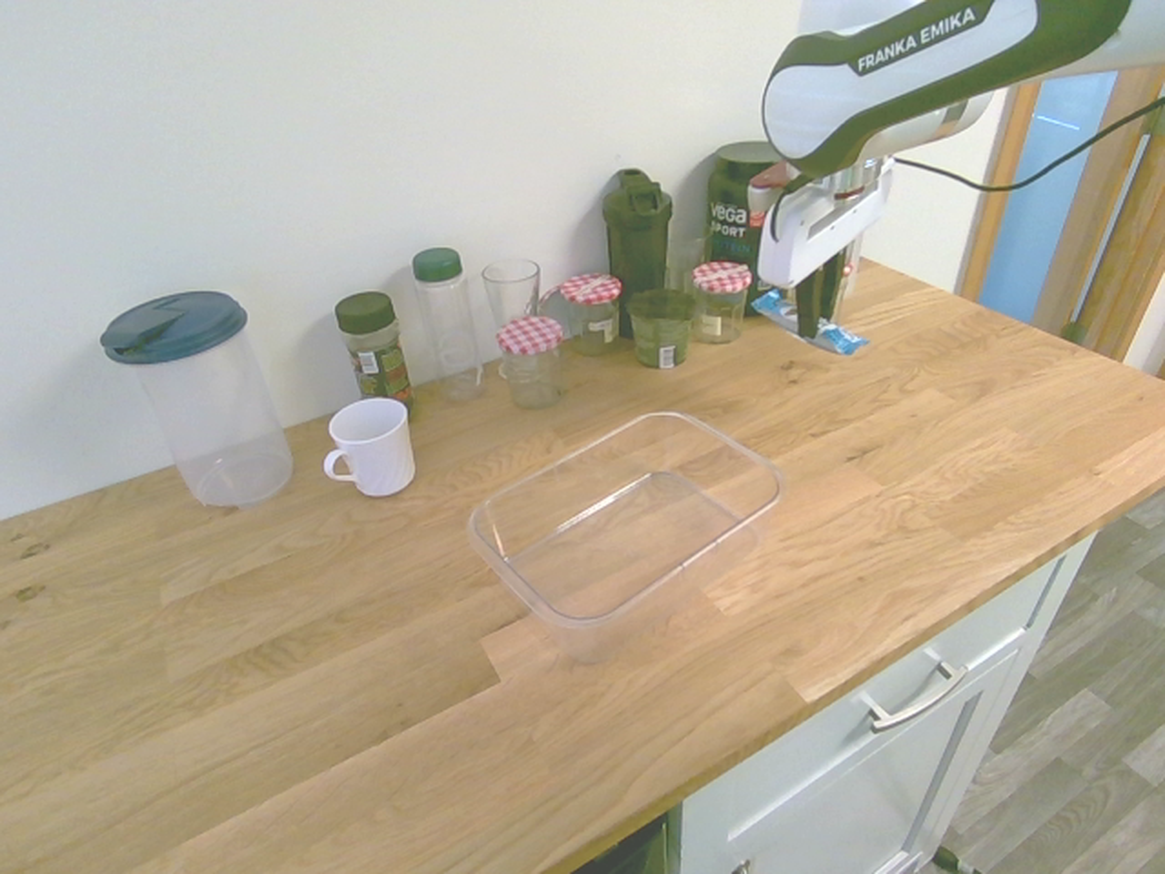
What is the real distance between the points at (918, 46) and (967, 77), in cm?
3.9
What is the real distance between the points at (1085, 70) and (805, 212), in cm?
26.9
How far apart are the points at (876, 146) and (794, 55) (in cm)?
9.2
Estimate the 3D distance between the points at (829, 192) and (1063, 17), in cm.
30.6
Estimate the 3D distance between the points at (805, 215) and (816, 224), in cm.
3.3
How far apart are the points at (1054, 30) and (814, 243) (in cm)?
31.6
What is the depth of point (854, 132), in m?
0.502
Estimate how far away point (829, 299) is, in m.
0.787
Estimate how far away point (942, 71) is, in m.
0.432
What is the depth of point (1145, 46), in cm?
37.0
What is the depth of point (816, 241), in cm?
69.0
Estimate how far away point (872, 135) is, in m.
0.516
